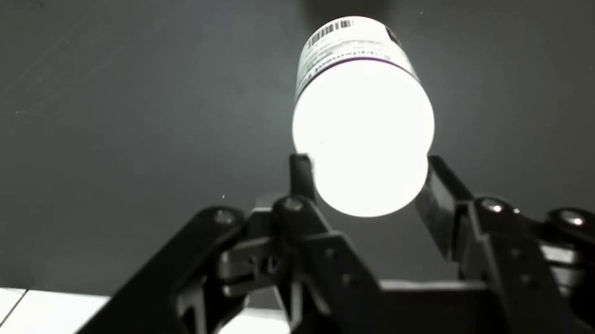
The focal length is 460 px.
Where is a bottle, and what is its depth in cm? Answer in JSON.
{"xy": [364, 104], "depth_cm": 16.0}
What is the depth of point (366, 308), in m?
0.08
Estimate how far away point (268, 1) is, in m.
0.29
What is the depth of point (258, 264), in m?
0.12
